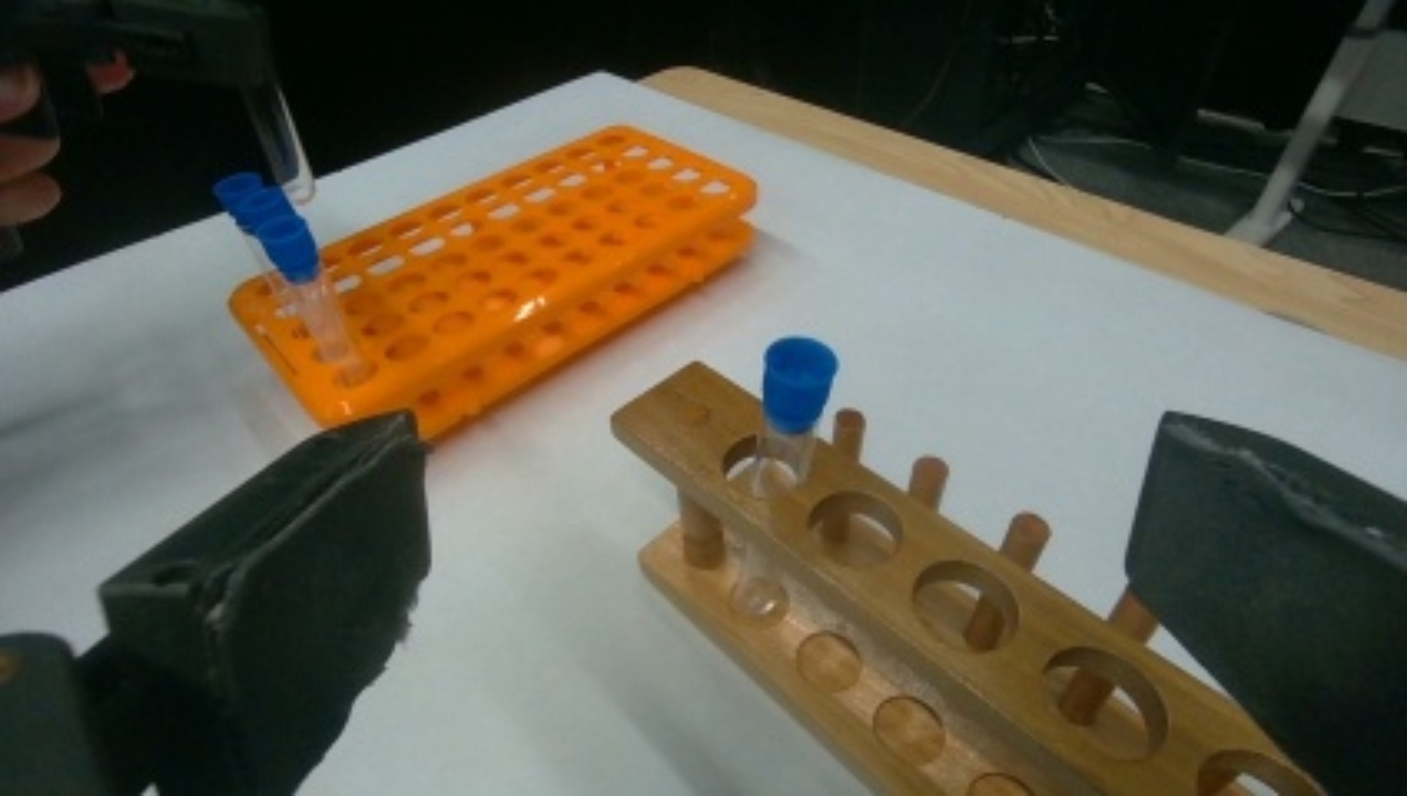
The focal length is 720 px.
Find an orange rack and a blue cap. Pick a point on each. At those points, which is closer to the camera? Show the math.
Orange rack: at (489, 280), depth ≈ 33.9 cm
Blue cap: at (804, 363), depth ≈ 16.4 cm
Comparison: 16.4 < 33.9
Answer: blue cap
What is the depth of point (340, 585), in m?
0.07
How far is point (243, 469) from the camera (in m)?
0.32
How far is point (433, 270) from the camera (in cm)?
34.6
